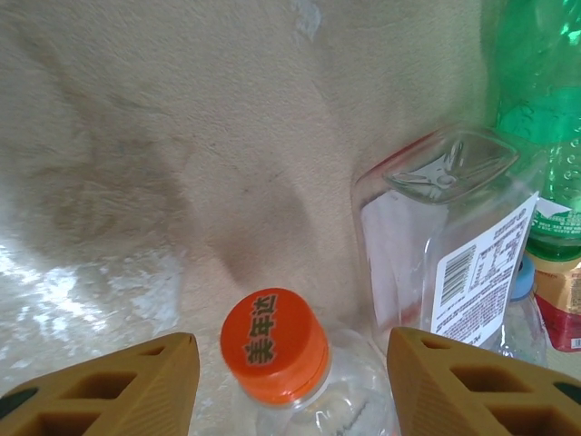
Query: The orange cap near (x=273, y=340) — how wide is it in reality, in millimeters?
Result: Roughly 28mm.
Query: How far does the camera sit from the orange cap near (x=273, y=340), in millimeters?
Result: Roughly 101mm.
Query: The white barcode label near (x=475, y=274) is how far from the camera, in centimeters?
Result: Roughly 13.8cm.
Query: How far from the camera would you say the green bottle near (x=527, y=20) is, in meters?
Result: Roughly 0.131m.
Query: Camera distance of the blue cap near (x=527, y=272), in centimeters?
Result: Roughly 19.3cm.
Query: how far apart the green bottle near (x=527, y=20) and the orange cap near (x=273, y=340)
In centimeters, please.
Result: Roughly 14.7cm.
